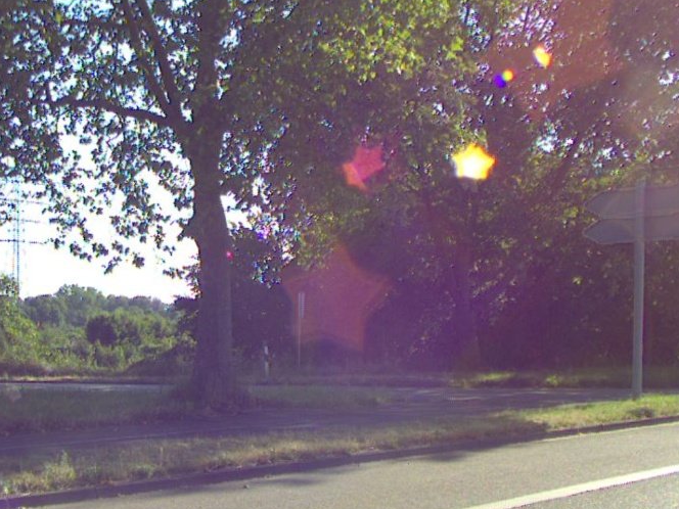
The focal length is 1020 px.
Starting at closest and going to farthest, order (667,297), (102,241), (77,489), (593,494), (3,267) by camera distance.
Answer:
(77,489) < (593,494) < (102,241) < (3,267) < (667,297)

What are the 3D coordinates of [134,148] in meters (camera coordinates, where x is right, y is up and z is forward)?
(-4.39, 2.24, 21.81)

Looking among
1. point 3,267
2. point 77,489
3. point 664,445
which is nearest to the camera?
point 77,489

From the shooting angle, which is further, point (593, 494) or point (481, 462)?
point (481, 462)

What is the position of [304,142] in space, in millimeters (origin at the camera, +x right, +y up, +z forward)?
(-658, 1832, 17941)

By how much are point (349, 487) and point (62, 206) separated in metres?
13.4

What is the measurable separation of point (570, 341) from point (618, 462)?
39.6 meters

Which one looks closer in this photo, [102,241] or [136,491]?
[136,491]

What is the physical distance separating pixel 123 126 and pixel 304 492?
553 inches

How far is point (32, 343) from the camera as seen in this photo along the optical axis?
33.4m

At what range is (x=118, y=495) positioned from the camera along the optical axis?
8835 millimetres

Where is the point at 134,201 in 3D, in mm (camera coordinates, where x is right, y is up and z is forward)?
(-4479, 1155, 22132)

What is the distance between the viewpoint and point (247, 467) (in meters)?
10.6

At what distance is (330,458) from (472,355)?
28496 millimetres

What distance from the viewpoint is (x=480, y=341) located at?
39940mm

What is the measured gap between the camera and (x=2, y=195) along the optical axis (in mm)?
20552

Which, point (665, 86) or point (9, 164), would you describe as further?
point (665, 86)

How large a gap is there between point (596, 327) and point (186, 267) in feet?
118

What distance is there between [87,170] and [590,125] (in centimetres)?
1715

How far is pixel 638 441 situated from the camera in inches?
608

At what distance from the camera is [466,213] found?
40726 millimetres

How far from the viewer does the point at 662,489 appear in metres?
10.8

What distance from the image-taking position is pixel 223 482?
32.5 ft
